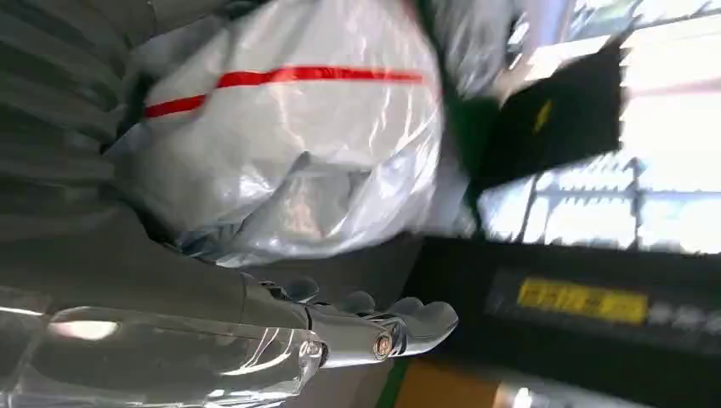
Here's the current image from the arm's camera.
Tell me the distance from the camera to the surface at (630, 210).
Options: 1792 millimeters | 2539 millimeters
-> 1792 millimeters
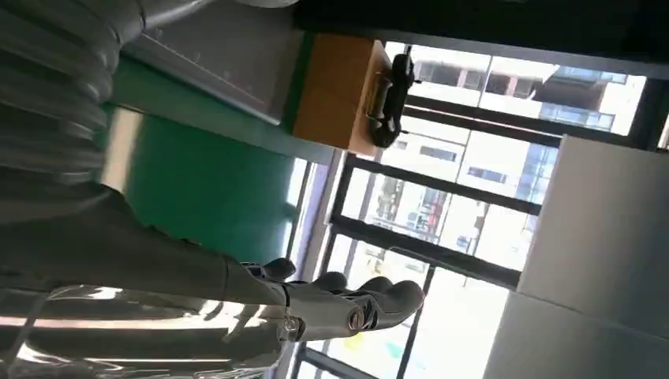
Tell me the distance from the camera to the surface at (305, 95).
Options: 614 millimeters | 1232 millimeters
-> 614 millimeters
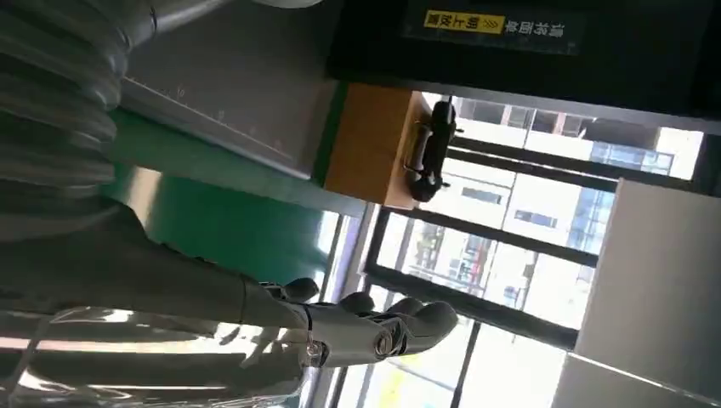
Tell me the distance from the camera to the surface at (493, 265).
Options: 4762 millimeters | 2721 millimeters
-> 2721 millimeters
